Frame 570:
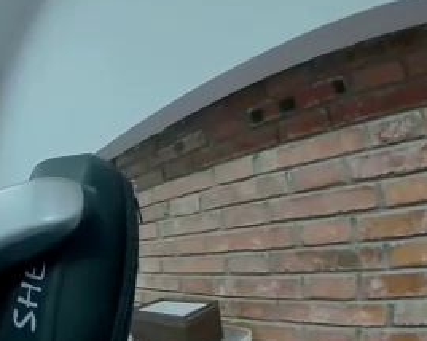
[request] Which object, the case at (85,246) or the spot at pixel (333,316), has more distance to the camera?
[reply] the spot at pixel (333,316)
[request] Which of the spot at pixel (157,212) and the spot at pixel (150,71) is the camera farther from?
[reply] the spot at pixel (157,212)
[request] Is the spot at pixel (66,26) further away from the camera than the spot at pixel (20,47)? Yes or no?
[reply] no
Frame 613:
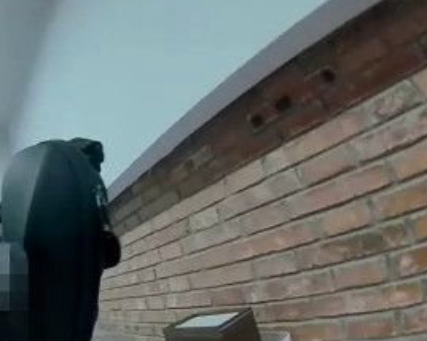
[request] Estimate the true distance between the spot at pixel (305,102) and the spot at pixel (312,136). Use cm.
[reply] about 7.8 cm
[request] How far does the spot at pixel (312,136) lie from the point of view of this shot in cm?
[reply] about 55.1 cm
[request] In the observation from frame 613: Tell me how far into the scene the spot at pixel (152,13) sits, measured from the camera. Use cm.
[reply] about 66.9 cm
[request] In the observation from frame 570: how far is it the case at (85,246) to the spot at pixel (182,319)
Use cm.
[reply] about 42.9 cm
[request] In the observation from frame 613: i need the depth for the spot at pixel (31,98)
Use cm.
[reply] about 147.5 cm
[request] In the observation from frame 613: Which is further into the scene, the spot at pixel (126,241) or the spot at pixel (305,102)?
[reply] the spot at pixel (126,241)
